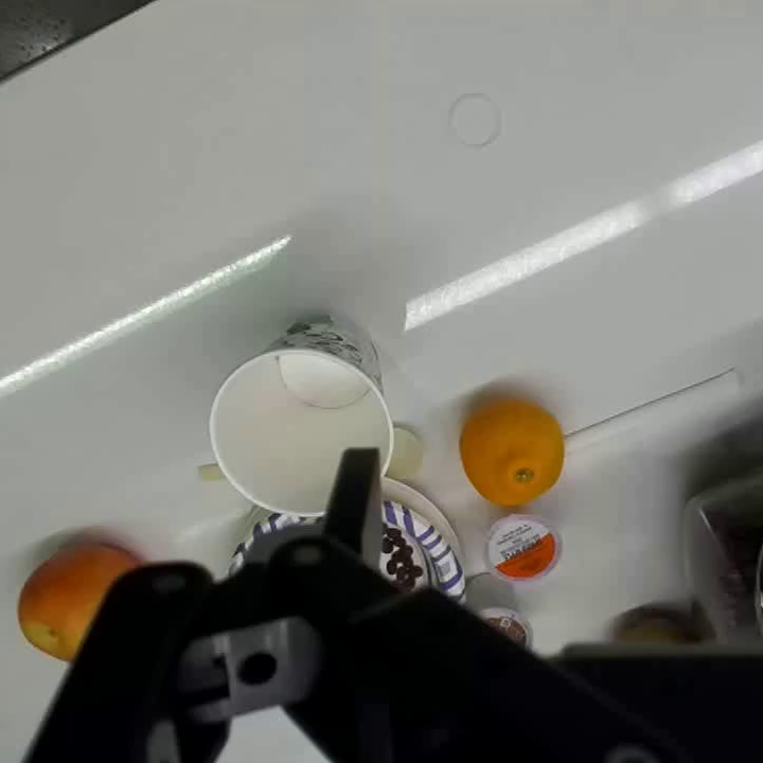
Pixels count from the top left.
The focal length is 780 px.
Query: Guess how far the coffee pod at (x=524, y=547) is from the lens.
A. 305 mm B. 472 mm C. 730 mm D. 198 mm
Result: B
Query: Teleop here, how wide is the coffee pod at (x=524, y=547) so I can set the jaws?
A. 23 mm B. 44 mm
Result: B
